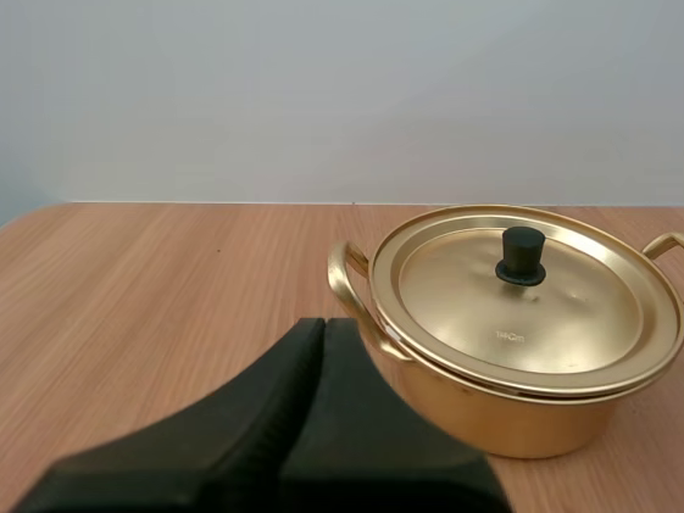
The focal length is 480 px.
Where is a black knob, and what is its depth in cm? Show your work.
Pixel: (521, 268)
Edge pixels: (520, 227), (520, 284)
Apparent size = 284 - 227 = 57 px
True size: about 3.1 cm
Depth = focal length * true size / apparent size = 480 * 3.1 / 57 = 26.1 cm
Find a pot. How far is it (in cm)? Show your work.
Pixel: (512, 323)
Edge pixels: (340, 302), (675, 358)
Apparent size = sqrt((675 - 340)^2 + (358 - 302)^2) = 340 px
True size: about 15.9 cm
Depth = focal length * true size / apparent size = 480 * 15.9 / 340 = 22.4 cm
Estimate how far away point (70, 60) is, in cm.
42.5
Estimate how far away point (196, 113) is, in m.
0.45
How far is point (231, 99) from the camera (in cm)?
44.7
